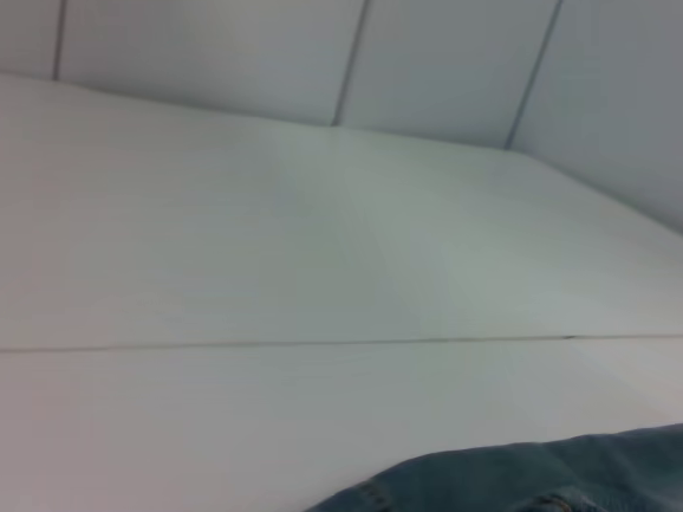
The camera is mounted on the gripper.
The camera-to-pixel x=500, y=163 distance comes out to 1.173 metres.
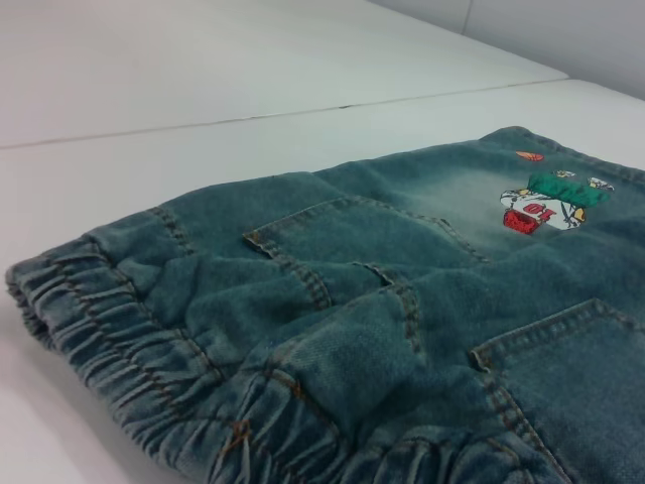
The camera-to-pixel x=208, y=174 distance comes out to 0.431 metres.
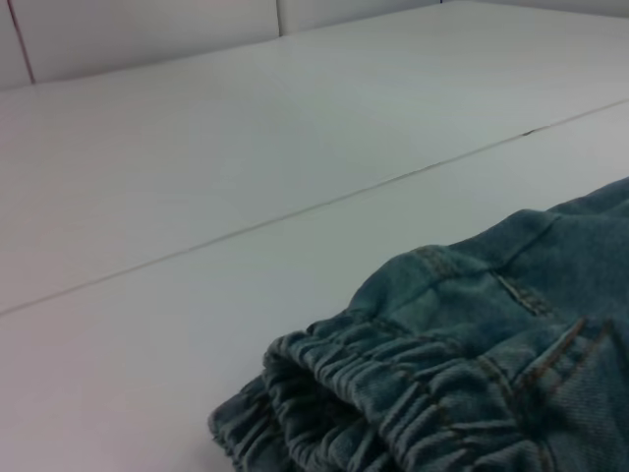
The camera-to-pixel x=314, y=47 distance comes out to 0.924 metres.
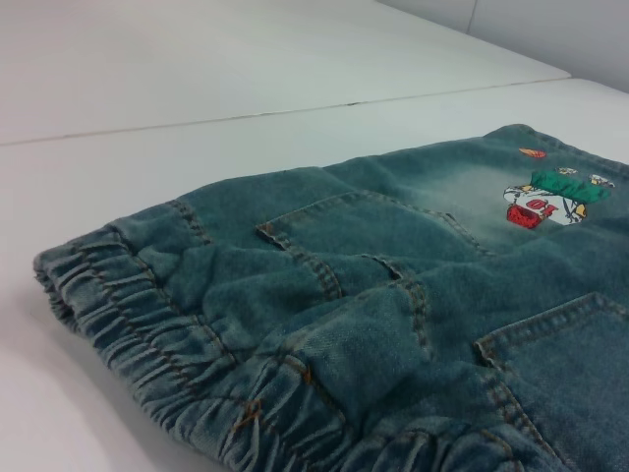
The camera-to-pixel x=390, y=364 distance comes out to 0.258 metres.
